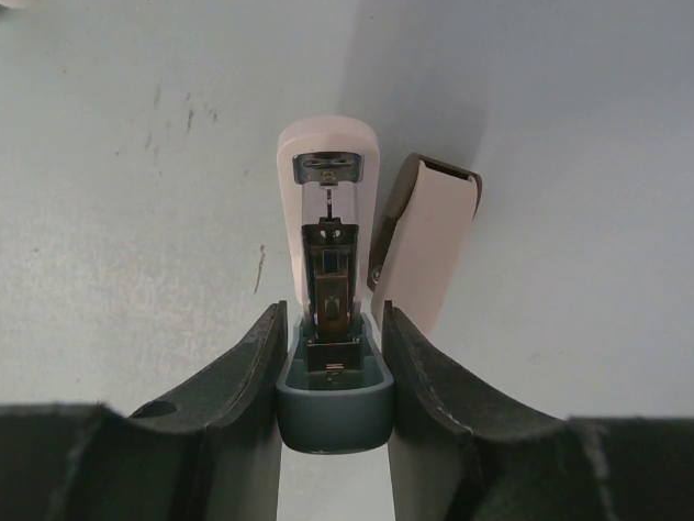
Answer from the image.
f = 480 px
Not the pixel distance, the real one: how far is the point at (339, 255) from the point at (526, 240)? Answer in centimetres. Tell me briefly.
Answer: approx 11.3 cm
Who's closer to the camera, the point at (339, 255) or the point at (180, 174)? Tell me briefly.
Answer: Should be the point at (339, 255).
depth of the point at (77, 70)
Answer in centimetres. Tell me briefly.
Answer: Roughly 17.5 cm.
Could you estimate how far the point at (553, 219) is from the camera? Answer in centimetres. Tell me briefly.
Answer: Approximately 19.9 cm.
